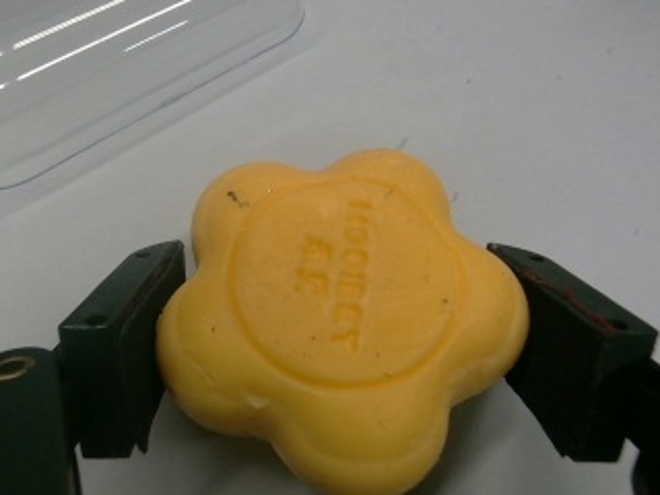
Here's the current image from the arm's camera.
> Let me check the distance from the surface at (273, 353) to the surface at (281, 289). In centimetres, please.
1.0
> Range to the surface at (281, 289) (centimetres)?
7.3
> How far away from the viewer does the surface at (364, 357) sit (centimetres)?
7.0
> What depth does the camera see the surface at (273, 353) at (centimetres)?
7.0
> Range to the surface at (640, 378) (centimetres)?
7.3
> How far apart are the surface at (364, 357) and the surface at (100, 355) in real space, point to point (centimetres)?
4.0
